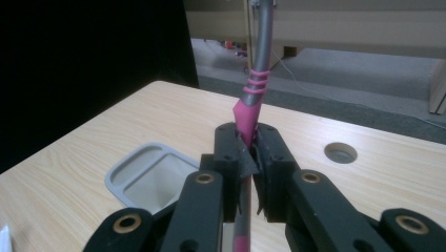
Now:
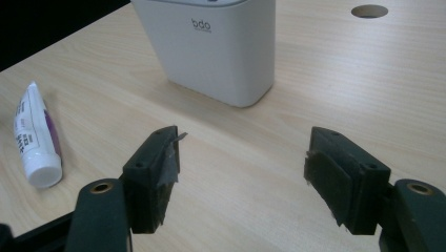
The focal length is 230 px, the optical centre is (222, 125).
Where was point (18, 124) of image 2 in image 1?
out of view
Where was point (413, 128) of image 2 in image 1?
out of view
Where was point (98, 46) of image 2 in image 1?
[82, 162]
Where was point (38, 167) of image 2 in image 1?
out of view
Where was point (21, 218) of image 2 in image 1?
out of view
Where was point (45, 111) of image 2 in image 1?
out of view
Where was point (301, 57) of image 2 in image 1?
hidden
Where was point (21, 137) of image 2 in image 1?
out of view
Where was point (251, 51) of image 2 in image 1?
out of view
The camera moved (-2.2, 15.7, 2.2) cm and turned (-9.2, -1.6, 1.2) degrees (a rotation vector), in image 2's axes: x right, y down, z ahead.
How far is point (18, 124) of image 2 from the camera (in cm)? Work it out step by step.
Same point in image 1: out of view, so can't triangulate
Depth ~ 25.9 cm
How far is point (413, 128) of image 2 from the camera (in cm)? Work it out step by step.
Same point in image 1: out of view, so can't triangulate
Depth ~ 20.0 cm
